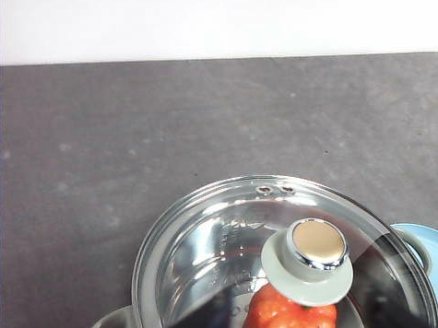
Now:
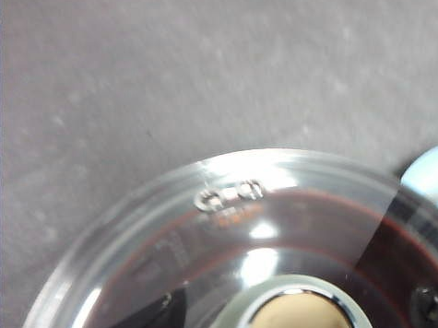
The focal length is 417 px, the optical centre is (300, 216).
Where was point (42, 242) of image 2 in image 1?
[108, 225]
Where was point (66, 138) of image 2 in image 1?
[137, 164]
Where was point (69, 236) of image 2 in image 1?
[128, 225]
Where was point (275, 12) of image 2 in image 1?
[294, 121]
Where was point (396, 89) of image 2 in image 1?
[372, 186]
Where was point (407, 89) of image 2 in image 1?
[379, 187]
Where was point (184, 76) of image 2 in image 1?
[226, 145]
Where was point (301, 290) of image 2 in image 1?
[321, 224]
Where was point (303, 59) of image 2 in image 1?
[310, 153]
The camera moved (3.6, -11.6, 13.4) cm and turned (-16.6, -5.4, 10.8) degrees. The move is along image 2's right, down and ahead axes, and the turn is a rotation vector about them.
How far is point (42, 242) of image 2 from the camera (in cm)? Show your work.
Match in image 1: (108, 225)
Lens distortion: small
With the camera's turn undone = (108, 225) rotated by (16.6, 5.4, -10.8) degrees = (144, 137)
Parallax in y = 137 - 242 = -105 px
Pixels from centre = 137 - 216 = -79 px
Depth = (focal length * move down - pixels from centre * move ahead) / parallax = (417 * (-11.6) - (-79) * 13.4) / (-105) = (-4837.2 - (-1058.6)) / (-105) = -3778.6 / (-105) = 36.0 cm
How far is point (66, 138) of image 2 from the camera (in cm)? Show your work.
Match in image 1: (137, 164)
Lens distortion: small
With the camera's turn undone = (137, 164) rotated by (16.6, 5.4, -10.8) degrees = (153, 68)
Parallax in x = 153 - 66 = 87 px
Pixels from centre = 153 - 300 = -147 px
Depth = (focal length * move right - pixels from centre * move ahead) / parallax = (417 * 3.6 - (-147) * 13.4) / 87 = (1501.2 - (-1969.8)) / 87 = 3471 / 87 = 39.9 cm
